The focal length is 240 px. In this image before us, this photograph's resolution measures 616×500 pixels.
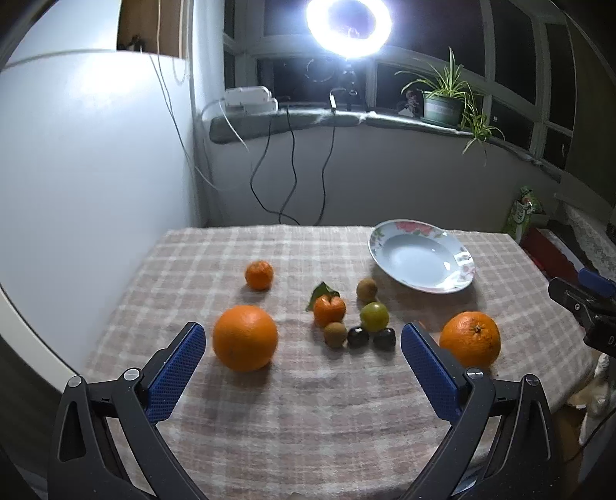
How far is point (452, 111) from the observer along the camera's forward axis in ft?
1.806

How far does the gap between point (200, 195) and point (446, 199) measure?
0.815 metres

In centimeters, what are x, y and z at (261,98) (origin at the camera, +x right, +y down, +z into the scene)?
(-11.8, -43.3, 54.4)

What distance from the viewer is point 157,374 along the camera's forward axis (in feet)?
0.206

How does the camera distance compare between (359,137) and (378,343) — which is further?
(359,137)

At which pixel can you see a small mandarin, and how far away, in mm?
(260, 274), 305 mm

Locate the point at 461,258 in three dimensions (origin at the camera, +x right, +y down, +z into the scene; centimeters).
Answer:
(25.8, 0.6, 32.7)

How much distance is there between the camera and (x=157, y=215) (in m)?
0.434

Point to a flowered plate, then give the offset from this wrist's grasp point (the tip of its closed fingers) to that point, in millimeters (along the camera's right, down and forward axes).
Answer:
[421, 256], offset (196, -32, 229)

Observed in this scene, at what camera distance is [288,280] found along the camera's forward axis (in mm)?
331

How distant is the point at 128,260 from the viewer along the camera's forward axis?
33.4 centimetres

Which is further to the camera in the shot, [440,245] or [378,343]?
[440,245]

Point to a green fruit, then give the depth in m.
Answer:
(374, 315), 0.249 m

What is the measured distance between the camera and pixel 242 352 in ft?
0.614

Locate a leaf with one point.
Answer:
(315, 295)

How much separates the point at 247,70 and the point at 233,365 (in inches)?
55.91

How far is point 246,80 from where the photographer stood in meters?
1.037

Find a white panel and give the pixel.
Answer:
[89, 153]

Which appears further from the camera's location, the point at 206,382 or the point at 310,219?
the point at 310,219

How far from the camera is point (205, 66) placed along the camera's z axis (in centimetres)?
52.2

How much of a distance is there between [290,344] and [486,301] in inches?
11.88

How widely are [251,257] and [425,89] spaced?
799 millimetres
